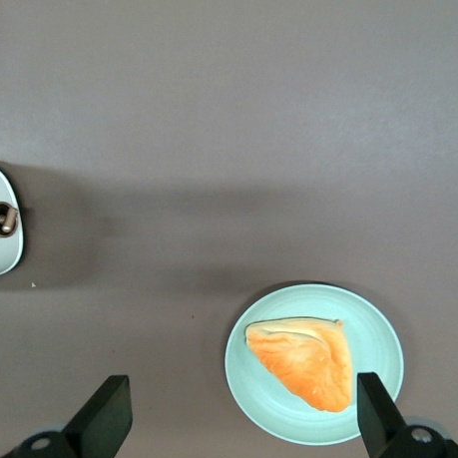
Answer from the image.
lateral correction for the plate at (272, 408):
right by 1 centimeter
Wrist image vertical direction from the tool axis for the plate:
down
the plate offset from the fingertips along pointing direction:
28 centimeters
